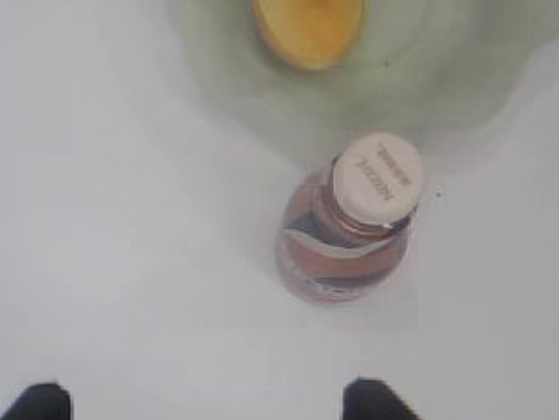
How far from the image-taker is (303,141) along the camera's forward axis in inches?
19.37

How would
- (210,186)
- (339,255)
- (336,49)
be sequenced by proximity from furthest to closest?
(210,186)
(336,49)
(339,255)

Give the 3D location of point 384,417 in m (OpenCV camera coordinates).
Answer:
(0.012, 0.025, 0.107)

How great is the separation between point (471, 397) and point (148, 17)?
271 mm

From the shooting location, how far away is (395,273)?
48.0 cm

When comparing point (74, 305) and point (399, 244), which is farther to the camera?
point (74, 305)

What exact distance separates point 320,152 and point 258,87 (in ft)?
0.181

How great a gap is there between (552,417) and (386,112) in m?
0.177

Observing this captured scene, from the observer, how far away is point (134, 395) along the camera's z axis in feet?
1.496

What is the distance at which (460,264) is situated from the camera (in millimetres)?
484

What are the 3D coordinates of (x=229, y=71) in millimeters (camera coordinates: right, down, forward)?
(-26, -72, 460)

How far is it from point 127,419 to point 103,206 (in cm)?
11.4

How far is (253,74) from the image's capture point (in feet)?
1.546

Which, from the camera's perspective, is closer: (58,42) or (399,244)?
(399,244)

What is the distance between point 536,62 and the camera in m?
0.513

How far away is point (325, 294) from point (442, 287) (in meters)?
0.081

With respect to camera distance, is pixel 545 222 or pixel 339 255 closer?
pixel 339 255

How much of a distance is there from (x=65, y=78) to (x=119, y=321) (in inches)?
5.58

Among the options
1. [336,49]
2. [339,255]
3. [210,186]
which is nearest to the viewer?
[339,255]

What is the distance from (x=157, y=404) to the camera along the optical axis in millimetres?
456

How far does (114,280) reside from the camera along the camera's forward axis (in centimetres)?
46.9

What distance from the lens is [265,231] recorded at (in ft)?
1.575

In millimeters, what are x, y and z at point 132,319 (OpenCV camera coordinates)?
(-78, 58, 465)
